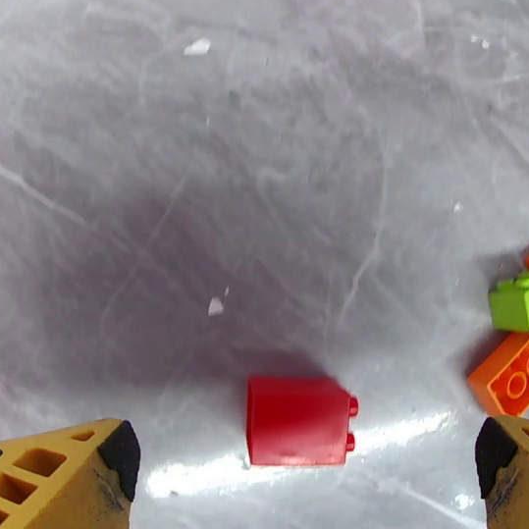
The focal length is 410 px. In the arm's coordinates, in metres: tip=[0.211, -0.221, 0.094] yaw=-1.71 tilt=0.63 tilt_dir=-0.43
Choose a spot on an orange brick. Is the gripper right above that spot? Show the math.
Orange brick: pixel (522, 366)
Where the gripper would land: (282, 389)
Offset right in the image: about 0.124 m
Offset up in the image: about -0.004 m
Image right, in the arm's axes = (cos(yaw), sin(yaw)) = (cos(-1.71), sin(-1.71)) = (-0.139, -0.990)
Image up, in the arm's axes = (-sin(yaw), cos(yaw)) = (0.990, -0.139)
Move = offset right * image right + offset up * image up = 0.124 * (-0.139, -0.990) + (-0.004) * (0.990, -0.139) = (-0.021, -0.122) m
Goal = tip + move = (0.211, -0.221) + (-0.021, -0.122) = (0.190, -0.343) m
Distance to move = sqrt((-0.021)^2 + (-0.122)^2) = 0.124 m
Lined up (within 0.02 m)? 0.124 >= 0.02, so no
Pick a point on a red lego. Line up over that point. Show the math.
Red lego: pixel (298, 415)
Where the gripper would land: (282, 389)
Offset right in the image: about 0.005 m
Offset up in the image: about -0.010 m
Image right, in the arm's axes = (cos(yaw), sin(yaw)) = (cos(-1.71), sin(-1.71)) = (-0.139, -0.990)
Image up, in the arm's axes = (-sin(yaw), cos(yaw)) = (0.990, -0.139)
Move = offset right * image right + offset up * image up = 0.005 * (-0.139, -0.990) + (-0.010) * (0.990, -0.139) = (-0.011, -0.004) m
Goal = tip + move = (0.211, -0.221) + (-0.011, -0.004) = (0.200, -0.225) m
Distance to move = sqrt((-0.011)^2 + (-0.004)^2) = 0.012 m
Lined up before moving (within 0.02 m)? 0.012 < 0.02, so yes
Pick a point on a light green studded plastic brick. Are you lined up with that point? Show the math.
Light green studded plastic brick: pixel (524, 301)
Where the gripper would land: (282, 389)
Offset right in the image: about 0.114 m
Offset up in the image: about 0.031 m
Image right, in the arm's axes = (cos(yaw), sin(yaw)) = (cos(-1.71), sin(-1.71)) = (-0.139, -0.990)
Image up, in the arm's axes = (-sin(yaw), cos(yaw)) = (0.990, -0.139)
Move = offset right * image right + offset up * image up = 0.114 * (-0.139, -0.990) + 0.031 * (0.990, -0.139) = (0.015, -0.117) m
Goal = tip + move = (0.211, -0.221) + (0.015, -0.117) = (0.226, -0.338) m
Distance to move = sqrt(0.015^2 + (-0.117)^2) = 0.118 m
Lined up (within 0.02 m)? 0.118 >= 0.02, so no
